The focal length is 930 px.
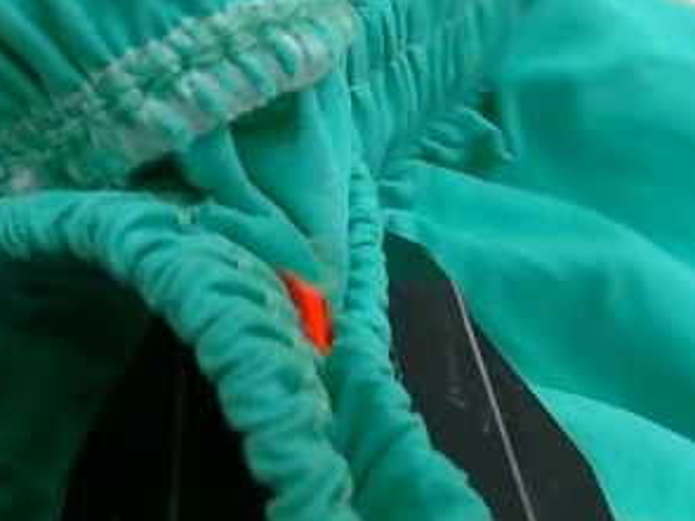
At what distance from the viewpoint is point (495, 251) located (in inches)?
4.54

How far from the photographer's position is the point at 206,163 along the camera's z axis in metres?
0.06

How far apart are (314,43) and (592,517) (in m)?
0.04

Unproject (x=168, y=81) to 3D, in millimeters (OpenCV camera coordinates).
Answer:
(-12, -12, 61)

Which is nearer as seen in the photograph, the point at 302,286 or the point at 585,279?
the point at 302,286

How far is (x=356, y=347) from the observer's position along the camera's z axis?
64mm

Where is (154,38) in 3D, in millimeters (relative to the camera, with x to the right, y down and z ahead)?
(-13, -15, 61)

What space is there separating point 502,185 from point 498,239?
0.49 inches

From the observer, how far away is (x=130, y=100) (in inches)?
2.39

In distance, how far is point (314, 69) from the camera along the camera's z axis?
0.215 feet

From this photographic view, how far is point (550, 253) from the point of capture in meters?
0.12

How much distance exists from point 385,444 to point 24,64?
35 mm

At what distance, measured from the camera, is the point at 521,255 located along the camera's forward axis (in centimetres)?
11.5

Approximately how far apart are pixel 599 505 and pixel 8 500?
0.06 meters

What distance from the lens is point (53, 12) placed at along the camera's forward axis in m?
0.06

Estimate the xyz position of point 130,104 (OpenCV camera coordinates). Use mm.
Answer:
(-15, -10, 61)

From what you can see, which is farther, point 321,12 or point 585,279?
point 585,279

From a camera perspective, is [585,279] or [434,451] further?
[585,279]

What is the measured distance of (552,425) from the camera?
6.8 centimetres
